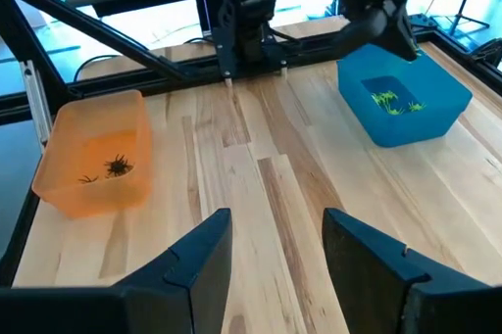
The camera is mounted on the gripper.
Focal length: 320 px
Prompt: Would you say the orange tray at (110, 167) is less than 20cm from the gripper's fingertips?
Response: nope

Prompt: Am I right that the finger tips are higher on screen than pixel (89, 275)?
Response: yep

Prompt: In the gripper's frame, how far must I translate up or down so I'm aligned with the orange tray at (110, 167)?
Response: down: 11.2cm

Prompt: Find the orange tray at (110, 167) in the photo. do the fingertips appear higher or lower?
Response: lower

